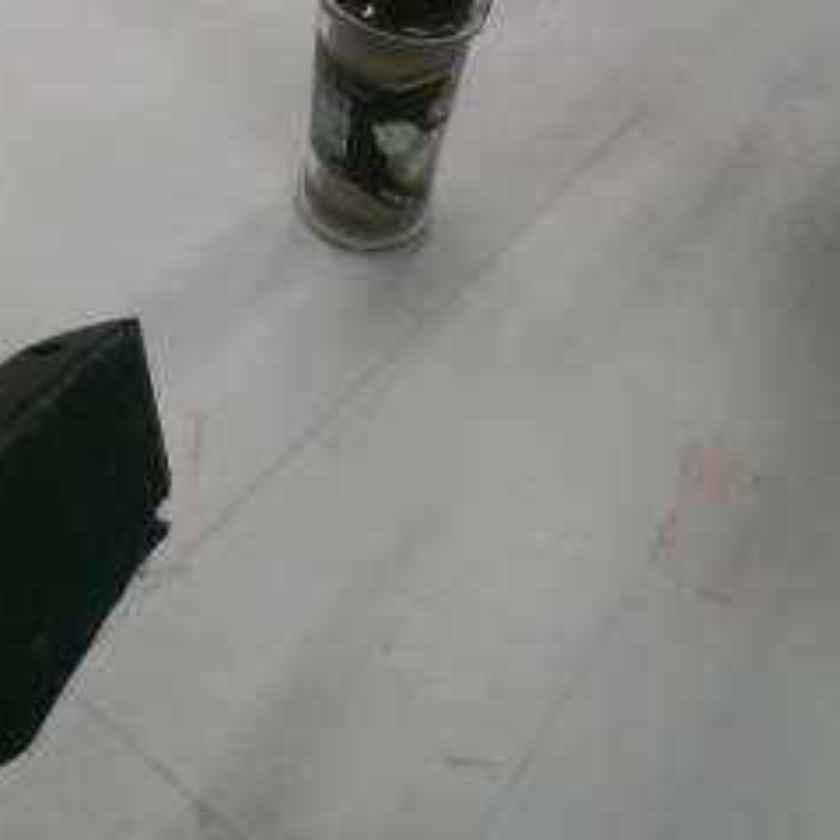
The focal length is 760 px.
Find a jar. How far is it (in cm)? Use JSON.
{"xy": [393, 43], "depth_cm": 16.9}
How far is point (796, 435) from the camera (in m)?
0.24
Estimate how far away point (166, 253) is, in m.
0.21
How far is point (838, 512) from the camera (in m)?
0.23
